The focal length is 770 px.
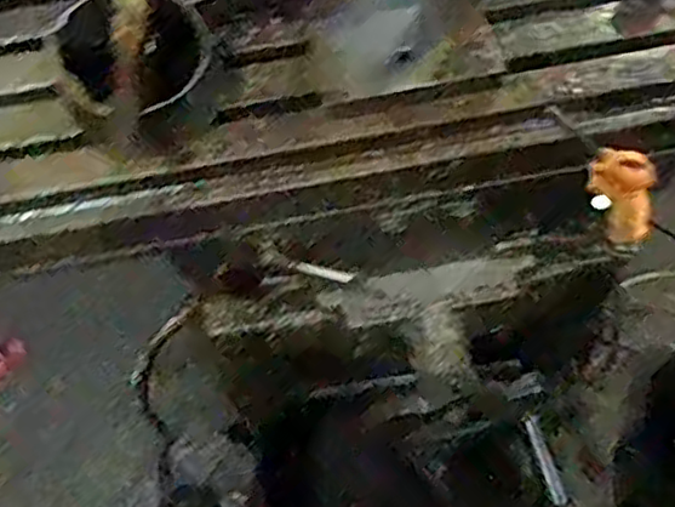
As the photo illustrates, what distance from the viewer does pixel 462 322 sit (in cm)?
66.8

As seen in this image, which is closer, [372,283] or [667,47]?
[667,47]

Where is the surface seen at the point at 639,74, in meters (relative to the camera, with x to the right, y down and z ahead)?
(0.221, -0.131, 0.550)

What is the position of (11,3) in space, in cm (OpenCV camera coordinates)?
(-26.7, -20.6, 62.7)

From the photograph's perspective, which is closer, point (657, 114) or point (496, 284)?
point (657, 114)

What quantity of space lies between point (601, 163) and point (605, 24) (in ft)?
0.41

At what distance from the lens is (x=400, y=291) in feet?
2.17

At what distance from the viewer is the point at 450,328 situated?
0.67 metres

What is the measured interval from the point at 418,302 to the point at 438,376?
6.6 centimetres

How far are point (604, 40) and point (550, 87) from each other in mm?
59

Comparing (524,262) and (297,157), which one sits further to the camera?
(524,262)

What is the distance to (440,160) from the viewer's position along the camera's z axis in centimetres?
53.8

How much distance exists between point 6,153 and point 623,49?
0.45m

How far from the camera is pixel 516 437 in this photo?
66.0 centimetres

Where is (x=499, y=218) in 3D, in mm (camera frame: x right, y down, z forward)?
(143, -31, 667)

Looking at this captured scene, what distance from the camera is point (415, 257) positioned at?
659 millimetres

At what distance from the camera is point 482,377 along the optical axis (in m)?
0.67

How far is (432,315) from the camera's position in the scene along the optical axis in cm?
66.5

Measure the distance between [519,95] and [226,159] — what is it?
0.21 m

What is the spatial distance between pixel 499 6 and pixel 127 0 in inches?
10.67

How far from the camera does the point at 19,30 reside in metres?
0.61
